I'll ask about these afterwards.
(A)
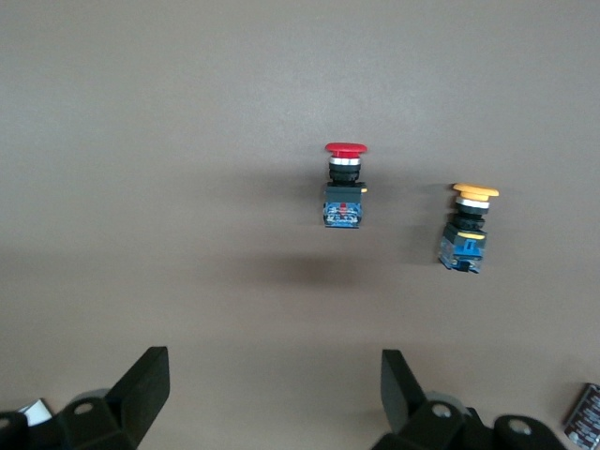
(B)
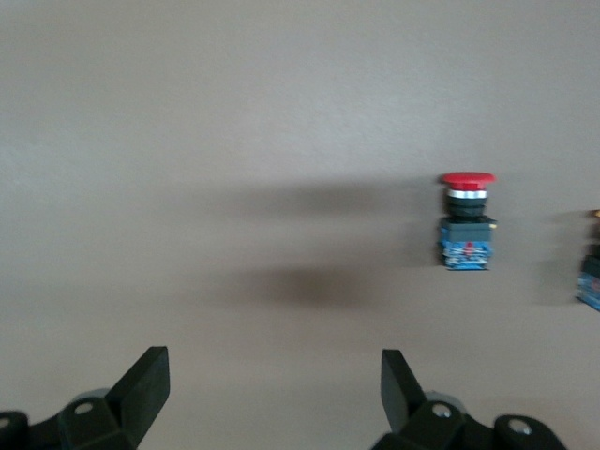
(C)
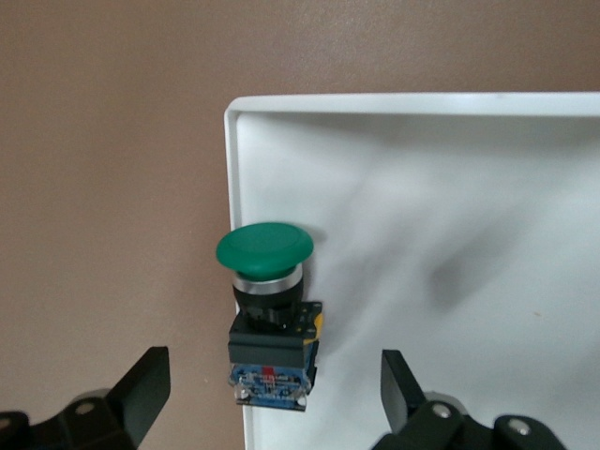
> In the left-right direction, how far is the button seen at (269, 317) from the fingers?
Left: 0.003m
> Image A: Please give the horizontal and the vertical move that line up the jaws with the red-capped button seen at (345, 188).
Right: 0.052m, then up: 0.075m
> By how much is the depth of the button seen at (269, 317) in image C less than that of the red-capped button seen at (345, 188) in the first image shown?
0.183m
